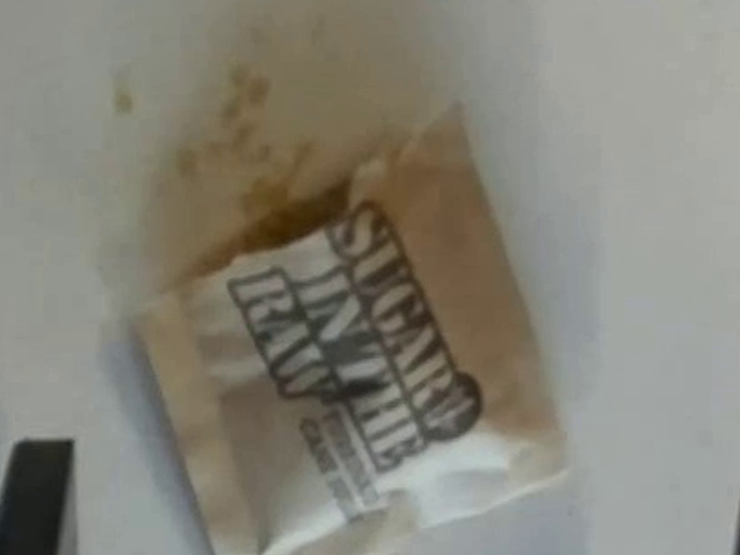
Tell me: the surface at (739, 335) or the surface at (6, 186), which is nearer the camera?

That would be the surface at (6, 186).

How much distance separates the camera from the surface at (273, 168) in inches? No need to be exact.

The camera is 7 inches from the surface at (273, 168).

In this picture, how far from the camera is the creased brown pack near (315, 384) in inches? No need to be exact.

About 6 inches from the camera.

Give the 3D distance separating the surface at (511, 281) and the creased brown pack near (315, 384). [inches] No need to be exact.

Somewhere around 1 inch.

In the actual world, the surface at (273, 168) is how far from the surface at (368, 366) in inches? No need to be exact.

It's about 1 inch.

How far is the surface at (511, 281) from where the picture was taken in inches? No need to be exact.

The depth is 7 inches.

From this vantage point, how far off is the surface at (95, 130) in inches? No need to be exact.

Approximately 6 inches.

